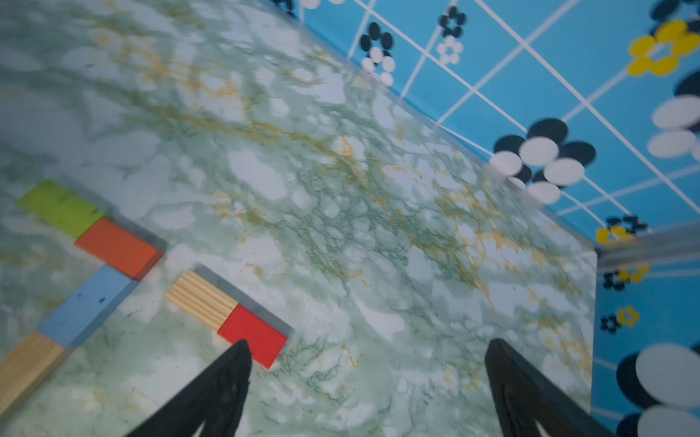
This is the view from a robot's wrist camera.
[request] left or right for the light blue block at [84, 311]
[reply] left
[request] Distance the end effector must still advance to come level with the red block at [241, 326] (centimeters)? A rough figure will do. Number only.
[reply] 11
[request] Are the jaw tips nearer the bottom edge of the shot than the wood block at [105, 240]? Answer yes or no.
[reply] yes
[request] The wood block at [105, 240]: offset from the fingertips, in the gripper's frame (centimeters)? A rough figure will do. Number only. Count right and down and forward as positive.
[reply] -24, 4, 13
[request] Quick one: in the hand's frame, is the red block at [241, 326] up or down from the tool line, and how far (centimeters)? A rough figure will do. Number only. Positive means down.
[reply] 11
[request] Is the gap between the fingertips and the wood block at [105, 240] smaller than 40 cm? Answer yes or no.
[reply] yes
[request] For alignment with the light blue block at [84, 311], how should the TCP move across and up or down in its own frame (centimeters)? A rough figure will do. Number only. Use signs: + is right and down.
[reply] -24, 8
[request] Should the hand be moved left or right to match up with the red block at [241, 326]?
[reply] left
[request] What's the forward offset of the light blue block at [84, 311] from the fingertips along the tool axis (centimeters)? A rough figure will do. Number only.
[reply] 9
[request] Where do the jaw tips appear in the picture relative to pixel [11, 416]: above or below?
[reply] above
